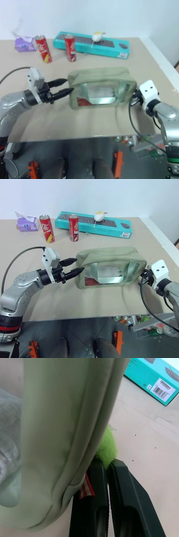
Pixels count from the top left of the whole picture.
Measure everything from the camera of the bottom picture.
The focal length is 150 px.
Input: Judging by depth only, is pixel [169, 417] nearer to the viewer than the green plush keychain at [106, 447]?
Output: nope
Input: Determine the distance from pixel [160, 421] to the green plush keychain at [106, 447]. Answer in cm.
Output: 25.8 cm
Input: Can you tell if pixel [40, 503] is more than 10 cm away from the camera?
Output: nope
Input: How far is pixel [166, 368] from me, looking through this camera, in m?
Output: 0.377 m
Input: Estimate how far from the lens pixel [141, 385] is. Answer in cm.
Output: 35.3 cm
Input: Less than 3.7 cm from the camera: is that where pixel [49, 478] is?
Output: nope
